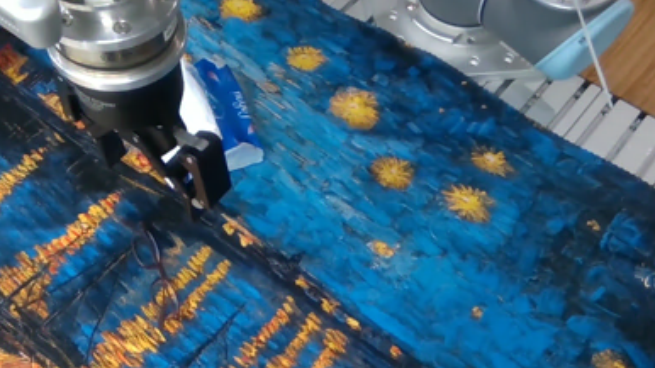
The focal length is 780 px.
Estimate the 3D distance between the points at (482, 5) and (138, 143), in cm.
53.2
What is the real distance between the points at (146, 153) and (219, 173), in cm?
5.5
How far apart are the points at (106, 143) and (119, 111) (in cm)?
12.7
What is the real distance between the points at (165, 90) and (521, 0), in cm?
50.6
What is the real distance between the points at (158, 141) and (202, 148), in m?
0.037
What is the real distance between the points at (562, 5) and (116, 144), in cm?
49.5
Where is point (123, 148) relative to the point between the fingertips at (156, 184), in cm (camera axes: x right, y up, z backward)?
-3.0, 3.1, -1.0
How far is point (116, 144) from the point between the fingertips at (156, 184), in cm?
4.6
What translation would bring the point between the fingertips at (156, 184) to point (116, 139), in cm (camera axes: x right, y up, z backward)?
-3.3, 3.6, 0.5
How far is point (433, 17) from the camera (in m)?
1.000
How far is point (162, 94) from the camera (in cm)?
51.9
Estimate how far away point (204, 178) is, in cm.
55.7
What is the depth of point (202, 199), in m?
0.576
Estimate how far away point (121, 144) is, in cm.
65.4
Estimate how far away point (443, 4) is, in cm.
97.3
